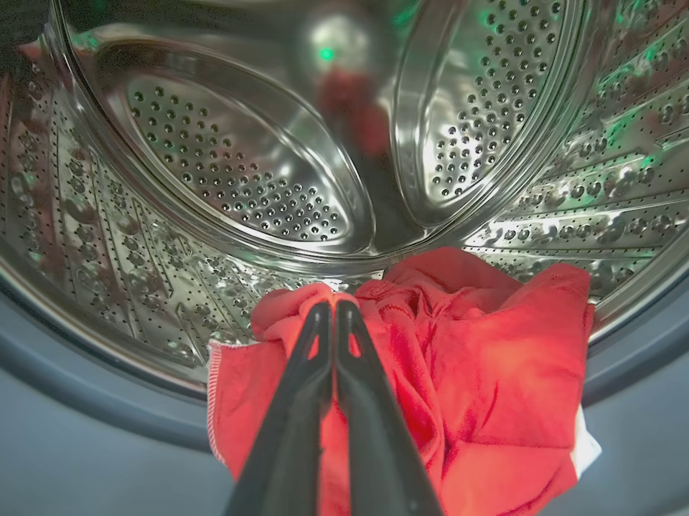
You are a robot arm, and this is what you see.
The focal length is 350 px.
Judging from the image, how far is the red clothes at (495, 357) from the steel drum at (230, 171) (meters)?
About 0.358 m.
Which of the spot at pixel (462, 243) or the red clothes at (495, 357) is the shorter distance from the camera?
The red clothes at (495, 357).
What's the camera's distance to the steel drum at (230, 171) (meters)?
About 0.417 m.
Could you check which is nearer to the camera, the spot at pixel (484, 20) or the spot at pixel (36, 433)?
The spot at pixel (36, 433).
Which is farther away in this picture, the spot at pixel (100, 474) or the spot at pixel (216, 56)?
The spot at pixel (216, 56).
